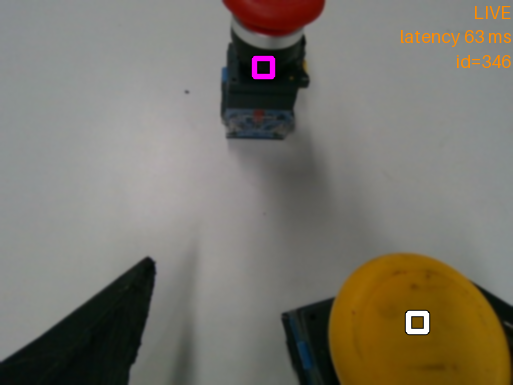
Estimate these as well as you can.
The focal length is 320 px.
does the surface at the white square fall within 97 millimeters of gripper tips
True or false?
true
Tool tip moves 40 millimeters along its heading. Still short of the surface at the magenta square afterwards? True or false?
true
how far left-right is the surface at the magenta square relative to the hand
6 millimeters left
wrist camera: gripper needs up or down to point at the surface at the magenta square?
up
